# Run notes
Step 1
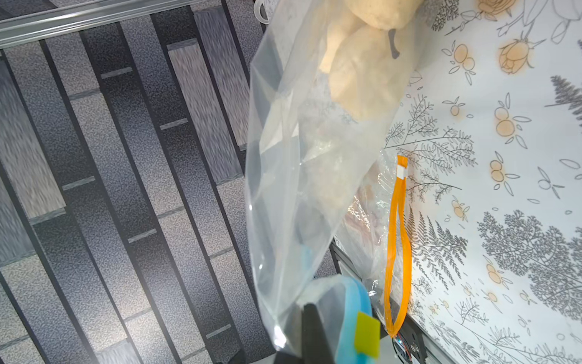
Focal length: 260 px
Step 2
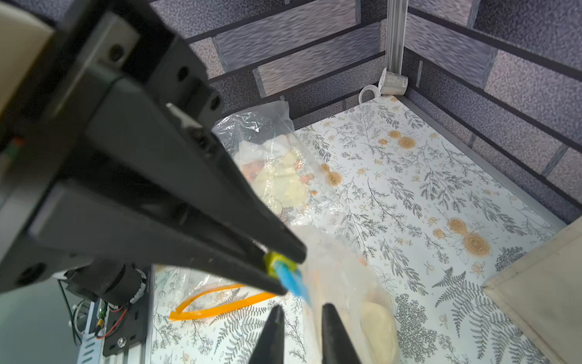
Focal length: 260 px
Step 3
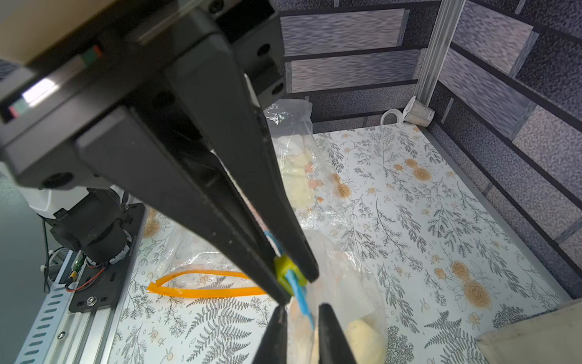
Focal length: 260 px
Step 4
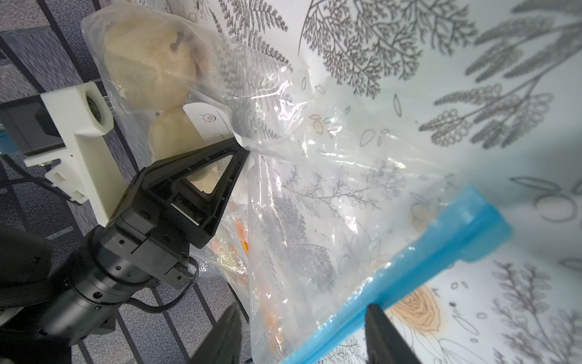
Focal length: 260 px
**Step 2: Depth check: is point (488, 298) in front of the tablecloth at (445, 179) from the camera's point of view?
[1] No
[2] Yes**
[2]

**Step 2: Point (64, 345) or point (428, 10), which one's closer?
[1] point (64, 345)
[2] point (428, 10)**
[1]

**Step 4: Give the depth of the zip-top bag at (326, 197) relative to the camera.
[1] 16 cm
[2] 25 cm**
[1]

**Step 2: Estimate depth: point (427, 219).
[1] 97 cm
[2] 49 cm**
[2]

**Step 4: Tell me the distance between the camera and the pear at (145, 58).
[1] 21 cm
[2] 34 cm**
[1]

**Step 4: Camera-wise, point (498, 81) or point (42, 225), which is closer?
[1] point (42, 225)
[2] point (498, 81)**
[2]

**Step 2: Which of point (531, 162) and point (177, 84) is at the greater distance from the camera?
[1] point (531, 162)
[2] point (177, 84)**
[1]

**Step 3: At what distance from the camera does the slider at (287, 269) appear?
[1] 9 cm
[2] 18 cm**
[1]

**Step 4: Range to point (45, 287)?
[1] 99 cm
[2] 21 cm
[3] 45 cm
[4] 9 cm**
[2]

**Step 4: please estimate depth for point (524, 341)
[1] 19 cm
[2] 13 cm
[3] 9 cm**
[3]

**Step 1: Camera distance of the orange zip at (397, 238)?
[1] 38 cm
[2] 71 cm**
[1]

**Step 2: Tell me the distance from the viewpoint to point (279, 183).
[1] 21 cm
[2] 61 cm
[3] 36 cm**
[2]

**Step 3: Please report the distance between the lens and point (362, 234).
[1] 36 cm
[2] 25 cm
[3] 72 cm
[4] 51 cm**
[4]

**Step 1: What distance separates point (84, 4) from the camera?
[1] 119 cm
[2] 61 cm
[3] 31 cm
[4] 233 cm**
[2]

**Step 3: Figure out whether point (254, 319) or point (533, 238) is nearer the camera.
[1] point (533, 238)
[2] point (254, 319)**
[2]

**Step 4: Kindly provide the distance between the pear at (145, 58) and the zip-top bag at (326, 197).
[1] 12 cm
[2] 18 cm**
[2]

